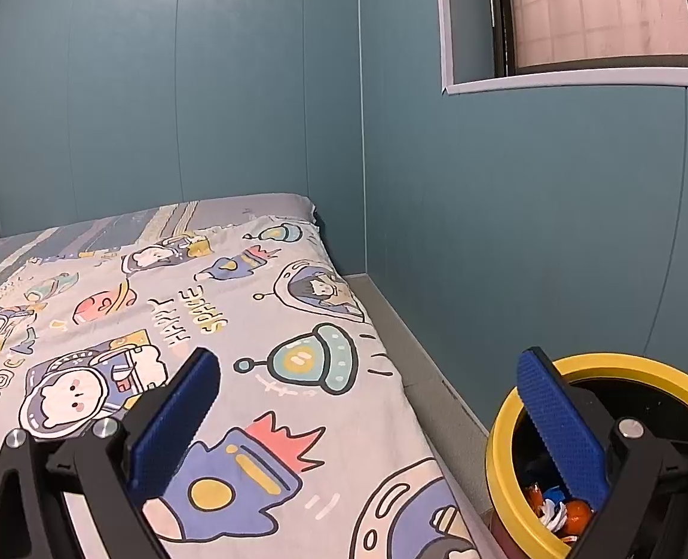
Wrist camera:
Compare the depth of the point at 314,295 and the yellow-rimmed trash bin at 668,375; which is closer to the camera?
the yellow-rimmed trash bin at 668,375
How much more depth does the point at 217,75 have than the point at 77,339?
85.8 cm
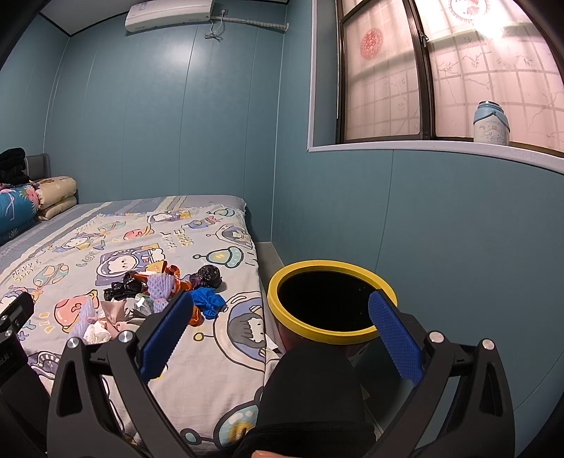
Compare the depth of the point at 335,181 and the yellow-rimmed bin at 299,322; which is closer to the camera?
the yellow-rimmed bin at 299,322
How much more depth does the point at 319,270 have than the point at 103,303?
23.1 cm
